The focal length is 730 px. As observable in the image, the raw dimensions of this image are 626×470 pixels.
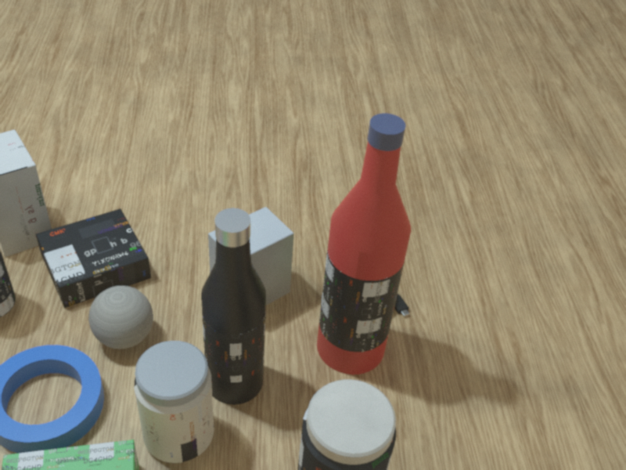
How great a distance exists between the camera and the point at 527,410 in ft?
2.536

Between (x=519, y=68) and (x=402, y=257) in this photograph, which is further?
(x=519, y=68)

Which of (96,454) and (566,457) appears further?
(566,457)

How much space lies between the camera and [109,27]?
1.281m

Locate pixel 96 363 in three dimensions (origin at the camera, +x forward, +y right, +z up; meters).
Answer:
(0.779, -0.230, -0.136)

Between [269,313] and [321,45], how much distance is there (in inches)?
24.15

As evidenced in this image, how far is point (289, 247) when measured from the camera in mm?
812

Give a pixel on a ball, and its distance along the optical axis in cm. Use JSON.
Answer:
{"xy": [120, 317], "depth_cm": 75.1}

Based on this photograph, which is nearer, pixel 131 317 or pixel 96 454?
pixel 96 454

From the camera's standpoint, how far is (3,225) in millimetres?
848

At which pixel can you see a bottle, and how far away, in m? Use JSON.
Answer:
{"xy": [234, 313], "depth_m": 0.656}

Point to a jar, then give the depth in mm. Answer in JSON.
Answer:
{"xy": [174, 401], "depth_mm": 631}

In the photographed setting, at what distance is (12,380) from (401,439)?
394 mm

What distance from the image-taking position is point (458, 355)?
81.9 cm

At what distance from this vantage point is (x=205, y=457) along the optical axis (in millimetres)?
710

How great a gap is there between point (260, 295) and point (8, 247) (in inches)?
14.83

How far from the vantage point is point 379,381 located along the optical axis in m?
0.787

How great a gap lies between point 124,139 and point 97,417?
46.0 cm

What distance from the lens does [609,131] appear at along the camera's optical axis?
1155 millimetres

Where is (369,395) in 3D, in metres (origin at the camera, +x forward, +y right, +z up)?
(0.592, 0.046, -0.130)
